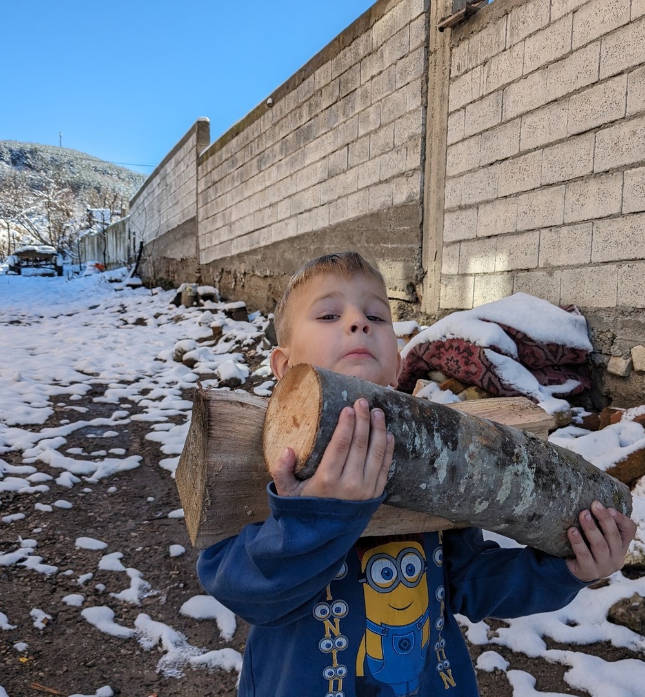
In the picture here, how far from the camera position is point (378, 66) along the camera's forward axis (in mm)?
5367

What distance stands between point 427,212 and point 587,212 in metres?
1.53

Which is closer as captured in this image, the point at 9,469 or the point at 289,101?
the point at 9,469

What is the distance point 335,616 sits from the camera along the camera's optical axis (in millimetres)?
1040

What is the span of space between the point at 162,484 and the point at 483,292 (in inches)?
107

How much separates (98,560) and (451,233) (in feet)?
11.2

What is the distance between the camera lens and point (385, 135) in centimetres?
524

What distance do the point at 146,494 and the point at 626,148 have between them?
11.6 feet

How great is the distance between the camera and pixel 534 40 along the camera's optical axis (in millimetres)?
3779

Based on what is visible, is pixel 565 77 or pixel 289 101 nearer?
pixel 565 77

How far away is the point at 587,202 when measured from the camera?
11.4ft

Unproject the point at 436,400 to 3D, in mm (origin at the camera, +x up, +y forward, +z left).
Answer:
(-341, 3691, -753)

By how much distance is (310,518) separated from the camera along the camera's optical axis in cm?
79

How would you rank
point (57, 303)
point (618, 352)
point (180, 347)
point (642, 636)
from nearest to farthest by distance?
1. point (642, 636)
2. point (618, 352)
3. point (180, 347)
4. point (57, 303)

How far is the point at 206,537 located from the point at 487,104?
4.13 m

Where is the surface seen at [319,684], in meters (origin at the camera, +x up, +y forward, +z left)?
(-0.59, 0.99, 0.01)

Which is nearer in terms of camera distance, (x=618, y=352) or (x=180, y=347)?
(x=618, y=352)

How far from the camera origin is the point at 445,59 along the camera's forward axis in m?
4.58

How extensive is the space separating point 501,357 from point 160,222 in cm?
1255

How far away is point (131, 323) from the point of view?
1009cm

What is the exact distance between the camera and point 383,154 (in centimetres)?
527

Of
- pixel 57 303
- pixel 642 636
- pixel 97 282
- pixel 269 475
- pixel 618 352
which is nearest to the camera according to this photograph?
pixel 269 475

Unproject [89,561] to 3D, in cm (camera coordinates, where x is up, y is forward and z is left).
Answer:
(-106, 279, 116)
